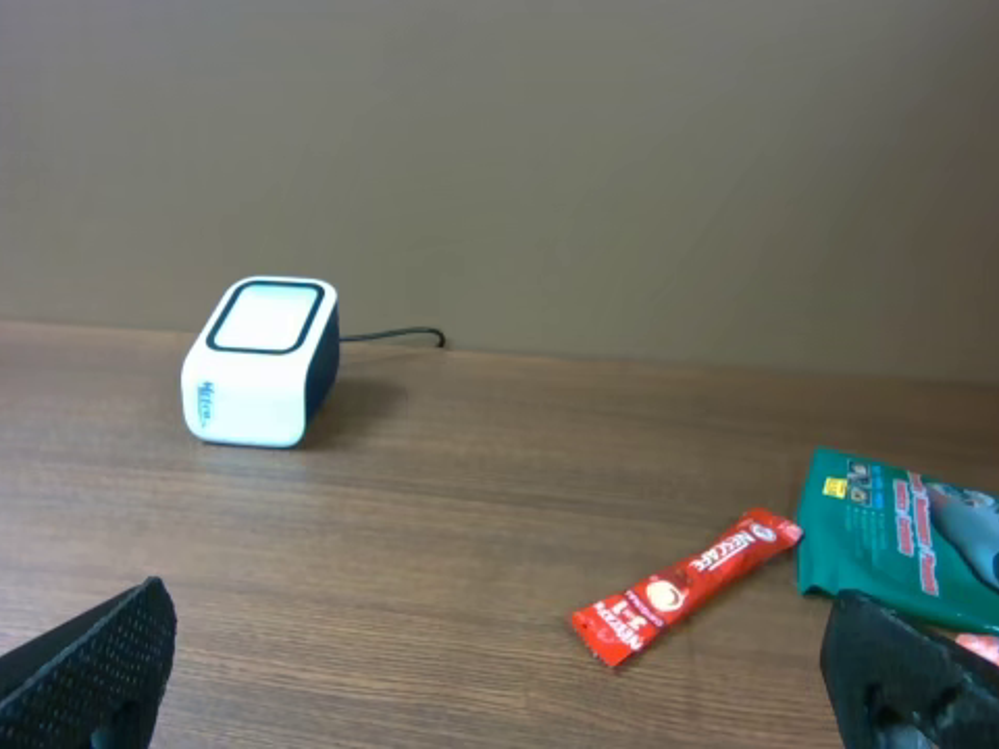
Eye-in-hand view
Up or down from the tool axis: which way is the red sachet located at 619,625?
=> It's down in the gripper's frame.
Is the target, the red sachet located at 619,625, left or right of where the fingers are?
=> Right, judging by the image.
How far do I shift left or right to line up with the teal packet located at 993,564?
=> Estimate: 26.4 cm to the right.
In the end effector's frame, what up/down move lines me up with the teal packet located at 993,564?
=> It's 17.3 cm down.
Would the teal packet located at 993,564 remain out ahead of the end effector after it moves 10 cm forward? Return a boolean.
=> true
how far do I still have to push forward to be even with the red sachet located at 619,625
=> Looks like 17.8 cm.
